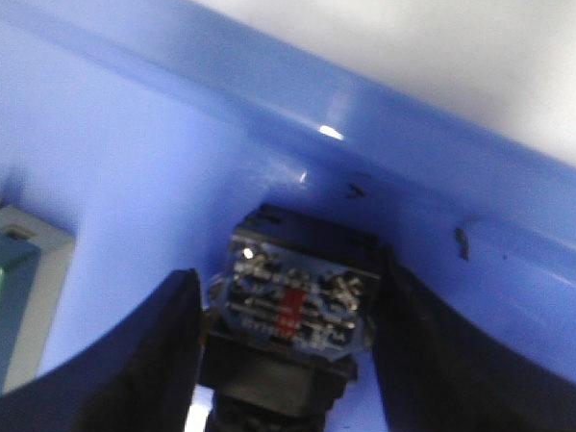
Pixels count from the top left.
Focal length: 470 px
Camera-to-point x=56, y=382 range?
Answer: 7.2 centimetres.
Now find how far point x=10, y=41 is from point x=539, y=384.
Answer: 14.8 centimetres.
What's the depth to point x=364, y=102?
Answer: 9.0 centimetres.
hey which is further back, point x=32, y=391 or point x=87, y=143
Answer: Point x=87, y=143.
